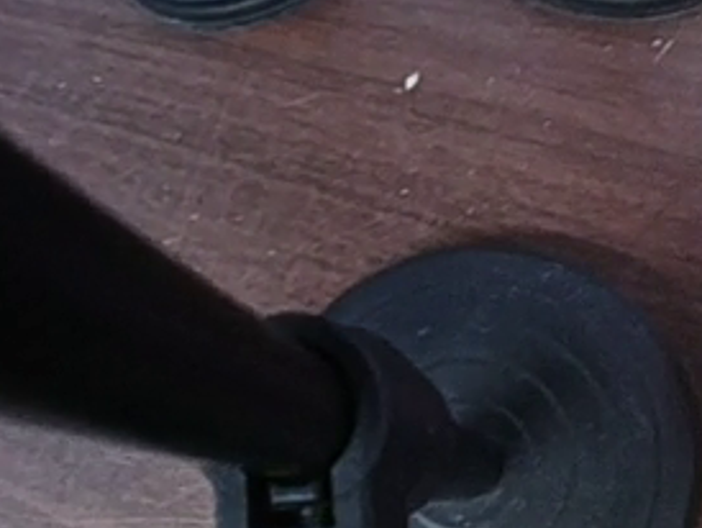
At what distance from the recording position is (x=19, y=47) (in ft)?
0.974

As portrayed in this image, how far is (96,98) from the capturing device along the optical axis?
280mm

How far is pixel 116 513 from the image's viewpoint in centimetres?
23.7

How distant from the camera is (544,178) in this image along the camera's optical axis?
9.09 inches

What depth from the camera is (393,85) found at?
0.251 m

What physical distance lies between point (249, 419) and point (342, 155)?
0.194 metres

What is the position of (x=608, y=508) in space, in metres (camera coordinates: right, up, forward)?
(0.058, -0.057, 0.189)

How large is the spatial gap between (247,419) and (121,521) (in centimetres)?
19.6

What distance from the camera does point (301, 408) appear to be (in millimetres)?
68

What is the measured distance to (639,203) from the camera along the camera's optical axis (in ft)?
0.727

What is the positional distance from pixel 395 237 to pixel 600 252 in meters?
0.056

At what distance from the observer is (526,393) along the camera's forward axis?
20.0 cm

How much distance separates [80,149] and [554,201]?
152 mm

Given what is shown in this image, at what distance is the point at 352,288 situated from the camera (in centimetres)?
22.3

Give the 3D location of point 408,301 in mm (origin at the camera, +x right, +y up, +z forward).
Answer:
(14, -9, 215)

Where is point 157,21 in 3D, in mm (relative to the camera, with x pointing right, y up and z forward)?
(-66, 81, 281)

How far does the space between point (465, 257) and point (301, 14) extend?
0.103 meters
